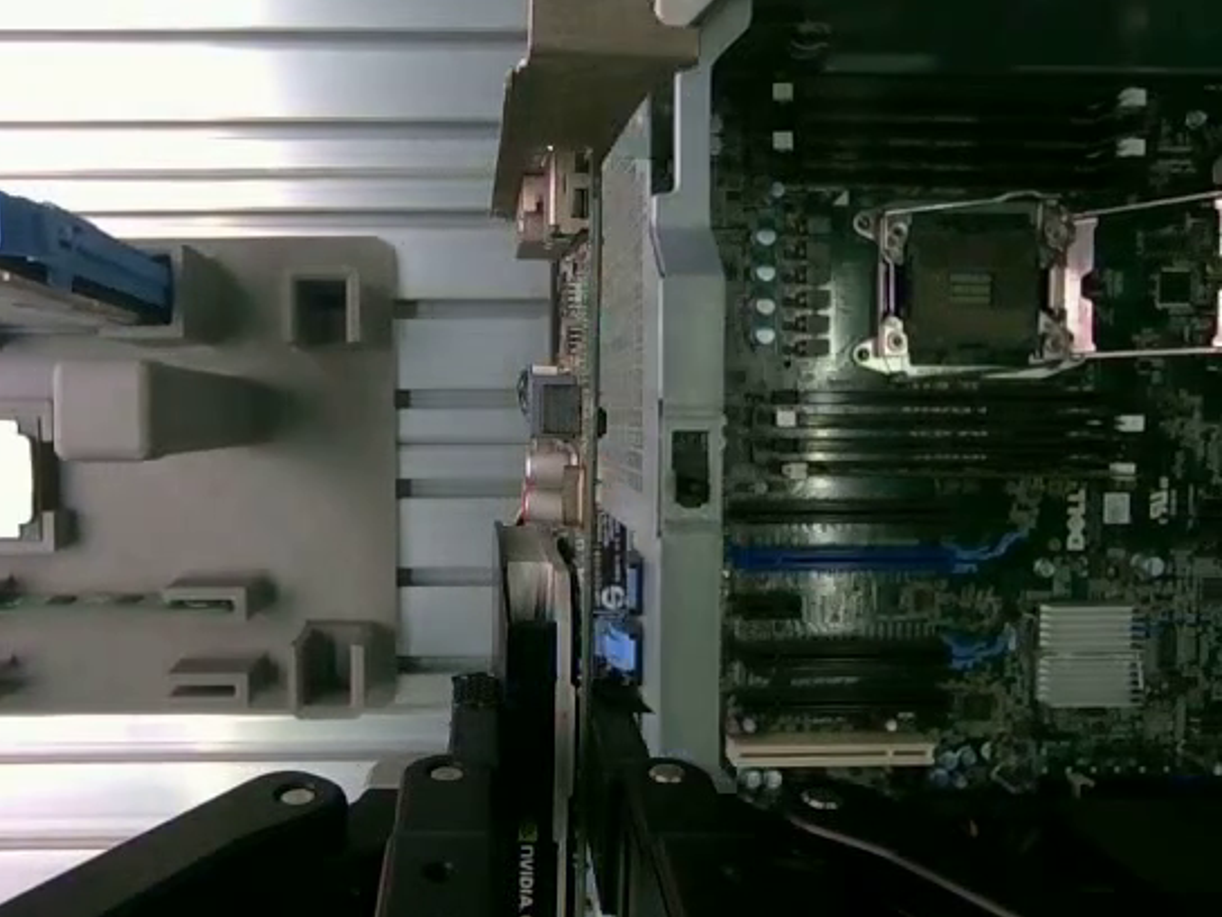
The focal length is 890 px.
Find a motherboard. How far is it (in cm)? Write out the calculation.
Location: (976, 266)
Edges: (967, 77), (967, 787)
Apparent size = 787 − 77 = 710 px
Physical size ≈ 30.6 cm
Depth = focal length × physical size / apparent size = 890 × 30.6 / 710 = 38.4 cm
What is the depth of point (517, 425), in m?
0.398
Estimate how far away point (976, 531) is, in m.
0.382
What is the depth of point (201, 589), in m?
0.367
